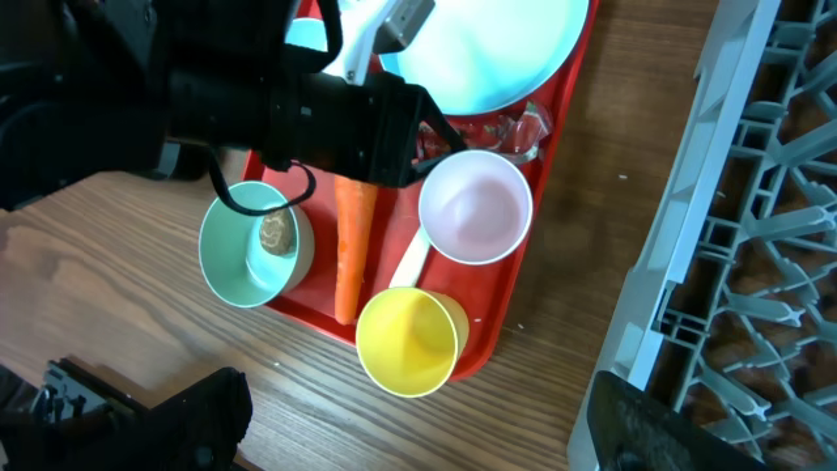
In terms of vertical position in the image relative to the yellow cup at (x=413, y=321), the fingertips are further down.
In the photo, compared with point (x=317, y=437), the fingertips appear higher.
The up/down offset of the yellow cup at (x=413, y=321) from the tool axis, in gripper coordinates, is 15cm down.
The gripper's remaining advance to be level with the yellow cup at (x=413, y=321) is 23cm.
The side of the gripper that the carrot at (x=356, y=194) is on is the left.
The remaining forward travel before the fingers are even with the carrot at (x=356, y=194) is 28cm.
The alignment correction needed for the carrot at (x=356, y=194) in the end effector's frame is 5cm left and 5cm down.
